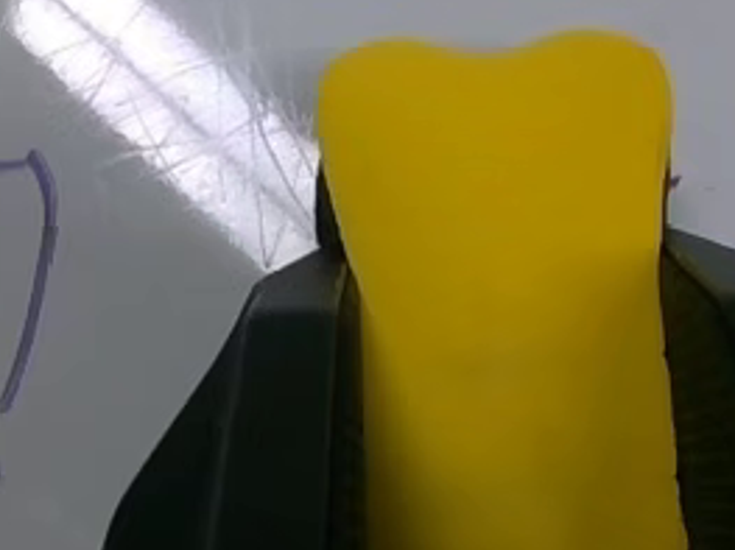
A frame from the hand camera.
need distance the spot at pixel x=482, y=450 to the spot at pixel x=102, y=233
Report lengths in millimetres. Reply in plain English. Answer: The distance from the spot at pixel x=482, y=450 to the spot at pixel x=102, y=233 is 54 mm.
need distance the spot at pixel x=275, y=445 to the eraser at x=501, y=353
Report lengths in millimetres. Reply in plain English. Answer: The distance from the spot at pixel x=275, y=445 to the eraser at x=501, y=353 is 26 mm.
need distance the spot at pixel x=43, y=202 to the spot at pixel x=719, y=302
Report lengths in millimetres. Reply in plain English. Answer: The distance from the spot at pixel x=43, y=202 to the spot at pixel x=719, y=302 is 75 mm.
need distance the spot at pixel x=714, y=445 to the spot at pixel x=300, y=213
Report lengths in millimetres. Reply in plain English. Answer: The distance from the spot at pixel x=714, y=445 to the spot at pixel x=300, y=213 is 56 mm.
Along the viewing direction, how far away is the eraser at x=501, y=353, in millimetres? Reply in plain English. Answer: The camera is separated from the eraser at x=501, y=353 by 90 mm.
